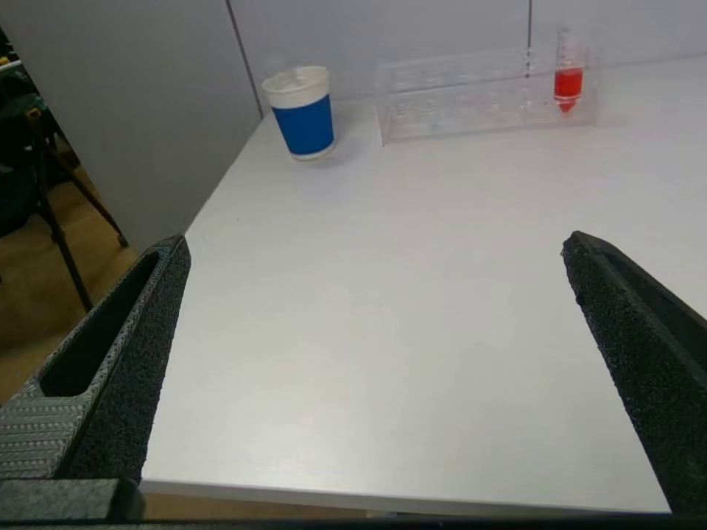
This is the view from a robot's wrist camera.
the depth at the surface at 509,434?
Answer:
0.269 metres
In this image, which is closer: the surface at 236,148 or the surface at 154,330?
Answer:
the surface at 154,330
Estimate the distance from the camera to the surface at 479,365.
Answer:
0.310 metres
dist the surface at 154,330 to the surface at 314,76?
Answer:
0.531 metres
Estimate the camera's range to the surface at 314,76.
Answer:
0.571 metres
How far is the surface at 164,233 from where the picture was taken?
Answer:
1.086 metres
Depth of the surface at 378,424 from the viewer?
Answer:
0.289 metres
